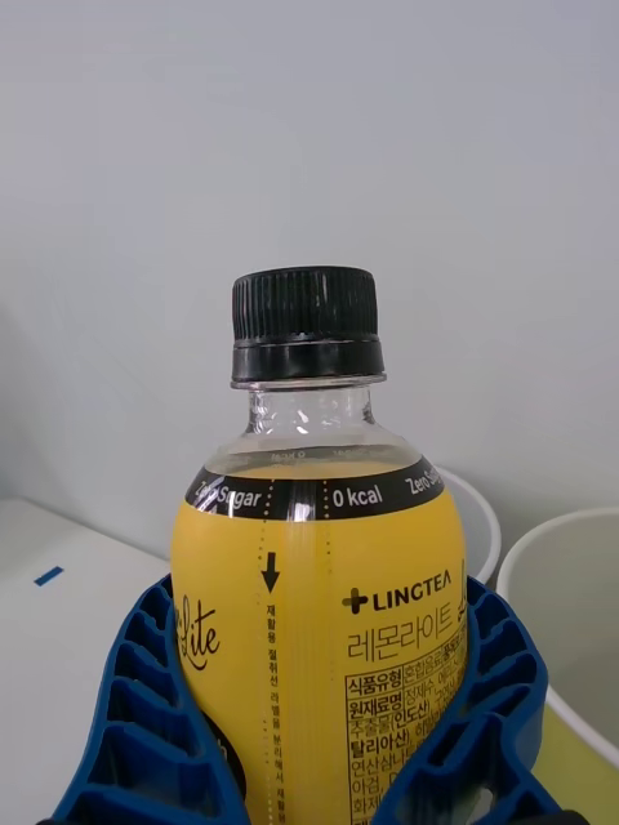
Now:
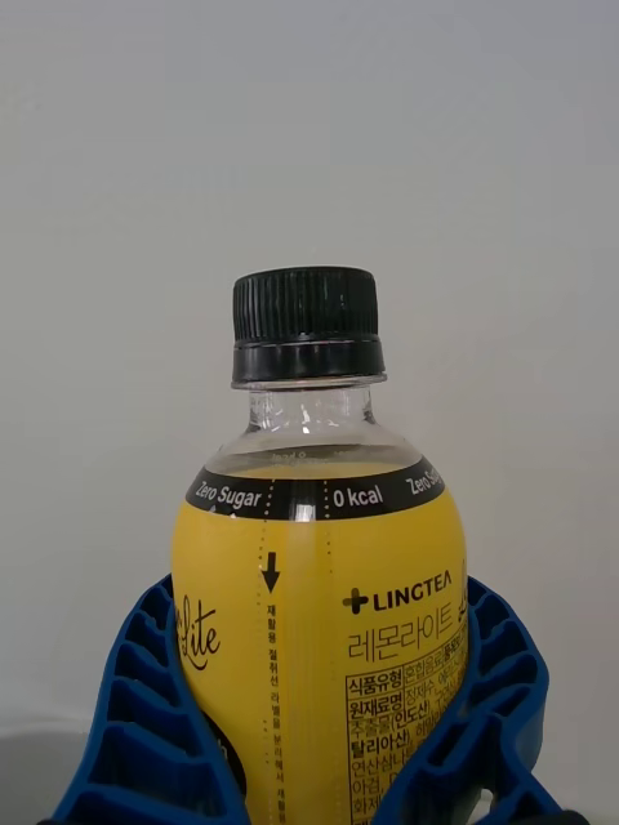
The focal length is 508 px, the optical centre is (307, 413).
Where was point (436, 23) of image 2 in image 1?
out of view
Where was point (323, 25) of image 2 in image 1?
out of view
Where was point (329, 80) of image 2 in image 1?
out of view
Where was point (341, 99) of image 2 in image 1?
out of view
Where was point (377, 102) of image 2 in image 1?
out of view
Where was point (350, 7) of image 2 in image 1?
out of view
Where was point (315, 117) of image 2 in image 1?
out of view
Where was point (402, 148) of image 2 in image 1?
out of view
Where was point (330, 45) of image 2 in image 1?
out of view
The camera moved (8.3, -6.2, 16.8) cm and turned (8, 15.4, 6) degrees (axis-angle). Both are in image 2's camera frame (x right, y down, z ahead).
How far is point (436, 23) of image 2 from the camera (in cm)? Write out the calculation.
In image 1: out of view, so can't triangulate
Estimated depth ≈ 21.6 cm
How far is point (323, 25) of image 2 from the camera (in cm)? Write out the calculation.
In image 1: out of view, so can't triangulate
Estimated depth ≈ 22.1 cm
